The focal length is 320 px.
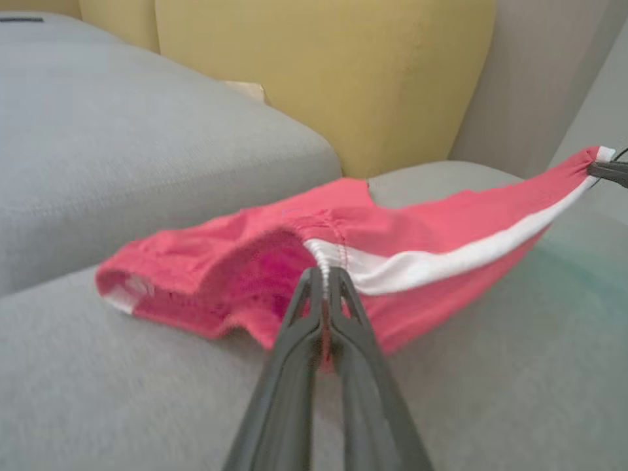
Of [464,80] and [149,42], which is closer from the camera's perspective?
[464,80]

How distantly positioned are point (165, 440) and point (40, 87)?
0.74 meters

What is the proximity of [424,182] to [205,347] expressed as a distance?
0.37 metres

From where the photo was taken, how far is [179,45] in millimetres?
1121

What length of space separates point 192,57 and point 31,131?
2.485ft

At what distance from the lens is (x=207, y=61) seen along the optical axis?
1004 millimetres

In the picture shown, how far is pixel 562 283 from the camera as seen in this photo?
27.3 centimetres

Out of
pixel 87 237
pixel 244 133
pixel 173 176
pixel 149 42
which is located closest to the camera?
pixel 87 237

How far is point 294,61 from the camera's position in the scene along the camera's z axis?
0.73m

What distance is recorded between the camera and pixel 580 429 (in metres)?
0.16

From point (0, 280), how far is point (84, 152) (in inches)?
7.20

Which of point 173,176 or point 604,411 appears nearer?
point 604,411

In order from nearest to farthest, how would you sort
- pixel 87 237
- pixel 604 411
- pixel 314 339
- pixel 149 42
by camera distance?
pixel 314 339
pixel 604 411
pixel 87 237
pixel 149 42

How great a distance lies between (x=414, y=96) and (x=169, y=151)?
1.430ft

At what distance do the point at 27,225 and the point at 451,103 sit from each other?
0.75m

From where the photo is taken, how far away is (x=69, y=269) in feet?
1.24

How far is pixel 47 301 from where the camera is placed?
0.21 meters

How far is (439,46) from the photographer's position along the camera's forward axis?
563 mm

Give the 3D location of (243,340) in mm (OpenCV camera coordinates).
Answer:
(-42, 63, 190)

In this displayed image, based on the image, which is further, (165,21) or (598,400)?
(165,21)

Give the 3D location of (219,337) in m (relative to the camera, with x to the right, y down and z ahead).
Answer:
(-0.056, 0.061, 0.189)

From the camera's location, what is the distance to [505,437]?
6.10 inches

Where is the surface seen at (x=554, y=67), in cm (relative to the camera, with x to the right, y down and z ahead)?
(49.0, -34.5, 63.1)
